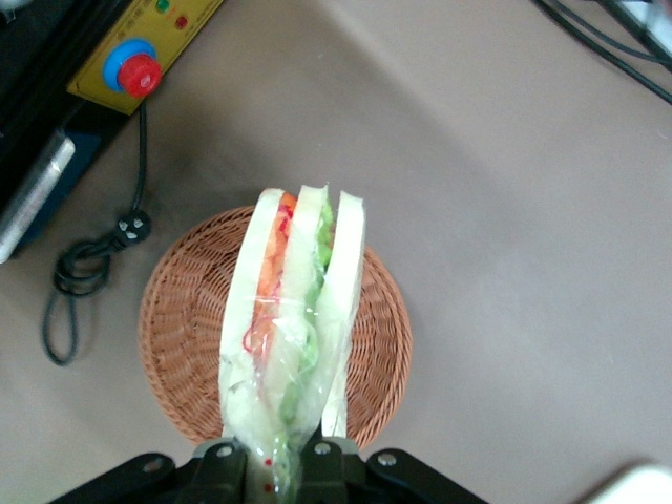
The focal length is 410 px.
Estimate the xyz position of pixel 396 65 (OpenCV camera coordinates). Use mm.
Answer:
(62, -207, 439)

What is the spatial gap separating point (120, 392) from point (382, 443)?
0.333 m

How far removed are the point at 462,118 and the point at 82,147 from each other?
403 mm

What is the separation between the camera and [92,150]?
443 mm

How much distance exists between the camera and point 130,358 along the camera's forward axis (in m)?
0.504

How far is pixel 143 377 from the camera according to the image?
505mm

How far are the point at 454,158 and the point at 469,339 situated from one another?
0.204 meters

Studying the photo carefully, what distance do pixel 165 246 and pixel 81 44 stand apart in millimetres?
222

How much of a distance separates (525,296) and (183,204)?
405 mm

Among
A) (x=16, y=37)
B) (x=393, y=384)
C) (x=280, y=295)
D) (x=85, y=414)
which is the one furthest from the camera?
(x=85, y=414)

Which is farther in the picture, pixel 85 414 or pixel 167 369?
pixel 85 414

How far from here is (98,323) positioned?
0.504m

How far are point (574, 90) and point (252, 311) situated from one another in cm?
44.2

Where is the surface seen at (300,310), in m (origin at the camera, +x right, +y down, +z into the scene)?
(-0.013, 0.018, 0.140)

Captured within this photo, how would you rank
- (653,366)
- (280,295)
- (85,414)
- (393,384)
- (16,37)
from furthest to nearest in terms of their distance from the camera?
1. (85,414)
2. (653,366)
3. (393,384)
4. (16,37)
5. (280,295)

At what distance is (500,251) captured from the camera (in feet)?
1.470

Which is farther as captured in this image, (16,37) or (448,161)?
(448,161)

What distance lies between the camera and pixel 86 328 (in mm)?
506

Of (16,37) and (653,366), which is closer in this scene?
(16,37)

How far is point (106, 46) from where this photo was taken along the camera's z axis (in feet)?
1.155

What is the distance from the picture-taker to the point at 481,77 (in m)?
0.432

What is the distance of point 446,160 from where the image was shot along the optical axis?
44.4cm

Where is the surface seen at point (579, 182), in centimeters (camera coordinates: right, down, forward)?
(25.7, -8.0, 43.3)
